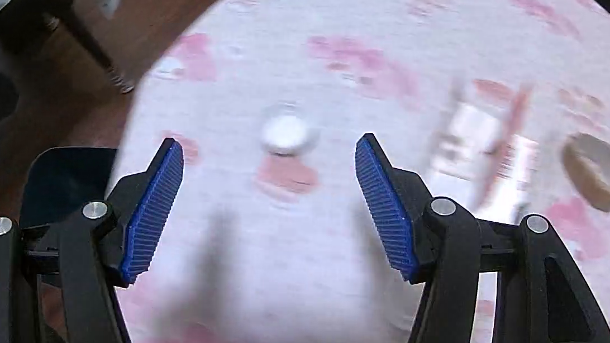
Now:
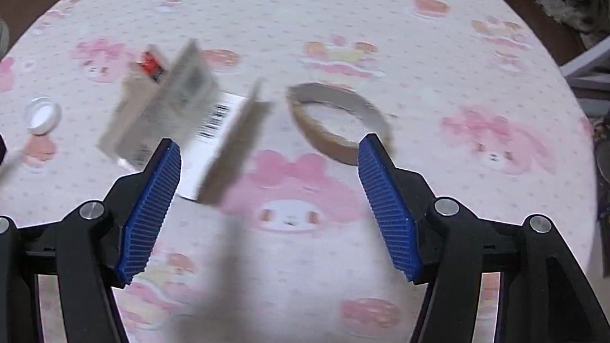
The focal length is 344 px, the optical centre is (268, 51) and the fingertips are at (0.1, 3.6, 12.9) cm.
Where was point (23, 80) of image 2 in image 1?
[233, 70]
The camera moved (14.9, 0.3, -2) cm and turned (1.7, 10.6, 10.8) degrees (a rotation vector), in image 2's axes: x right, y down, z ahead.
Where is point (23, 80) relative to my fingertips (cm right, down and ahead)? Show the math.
Match in image 1: (233, 70)
Lens distortion: too large to triangulate
Estimated depth ~ 23.9 cm
Right of the camera ~ -20.9 cm
Down from the camera ~ 2.4 cm
From the fingertips = (right, down, depth) - fingertips = (-20.9, 2.4, 23.9) - (0.1, 3.6, 12.9) = (-21.0, -1.2, 11.0) cm
Between the fingers? no
